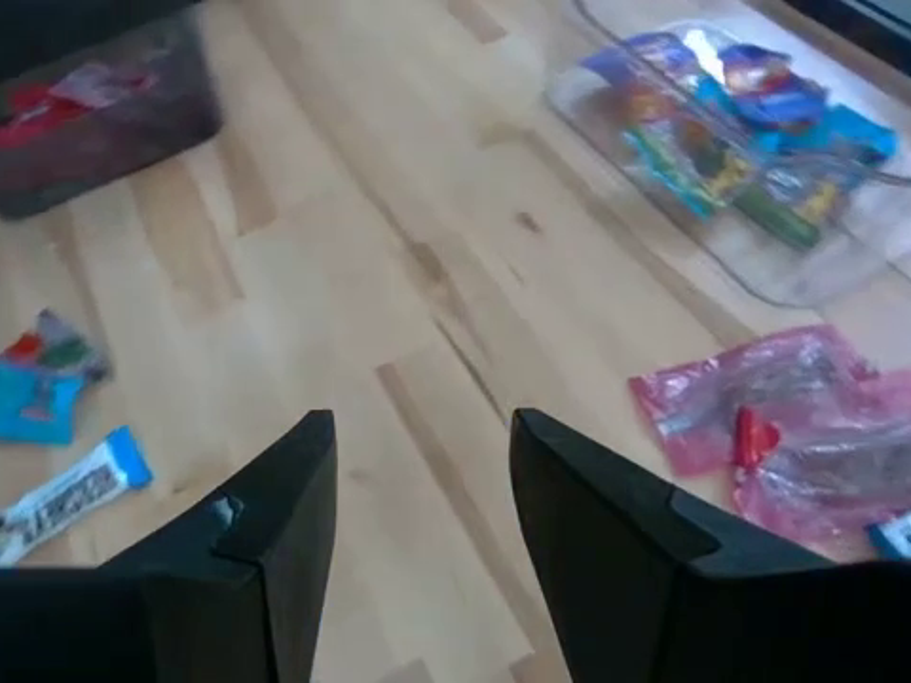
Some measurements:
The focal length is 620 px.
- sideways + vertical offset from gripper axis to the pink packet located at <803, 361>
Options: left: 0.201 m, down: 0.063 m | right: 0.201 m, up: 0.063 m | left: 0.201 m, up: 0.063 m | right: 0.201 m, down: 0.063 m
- right: 0.201 m, down: 0.063 m
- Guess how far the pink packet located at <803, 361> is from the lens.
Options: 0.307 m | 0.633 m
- 0.307 m
